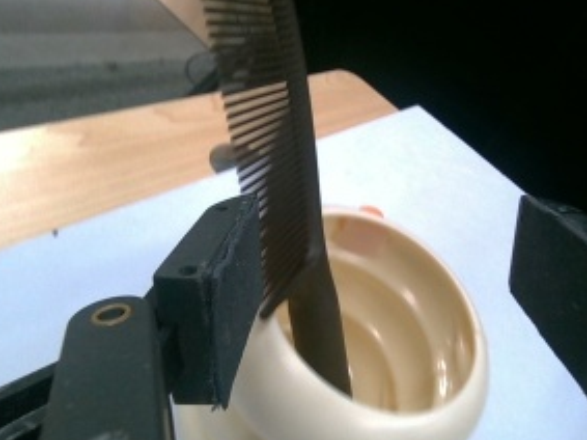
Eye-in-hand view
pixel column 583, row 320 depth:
8 centimeters
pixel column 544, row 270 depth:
9 centimeters
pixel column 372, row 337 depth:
20 centimeters
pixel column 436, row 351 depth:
17 centimeters
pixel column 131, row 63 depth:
155 centimeters
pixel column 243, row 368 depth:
13 centimeters
